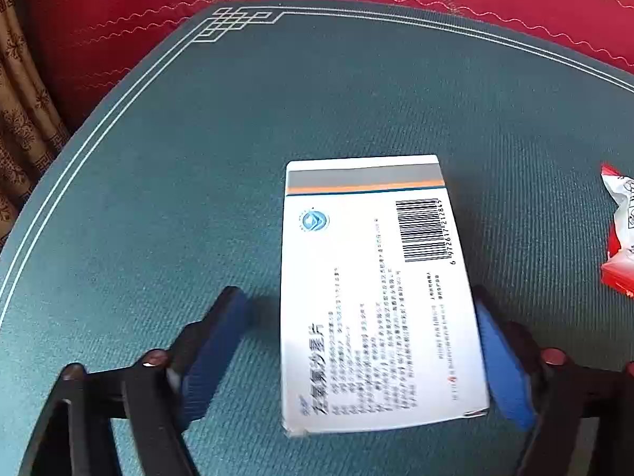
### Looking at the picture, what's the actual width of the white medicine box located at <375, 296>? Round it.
roughly 6 cm

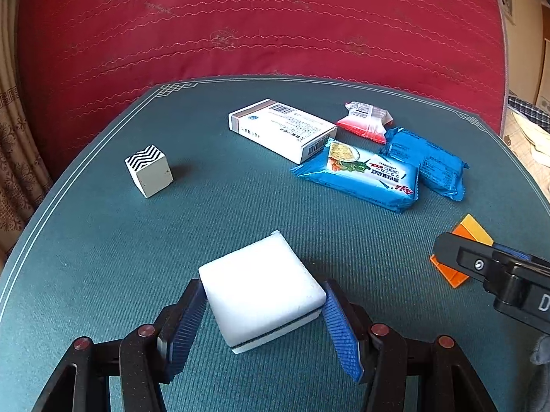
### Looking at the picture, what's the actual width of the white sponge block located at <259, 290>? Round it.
roughly 5 cm

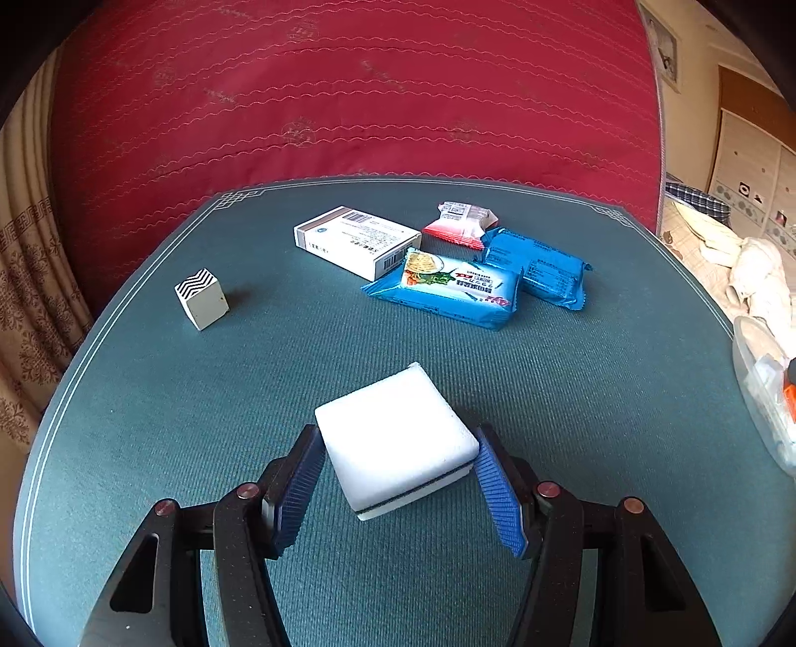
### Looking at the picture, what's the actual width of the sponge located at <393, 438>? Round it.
roughly 5 cm

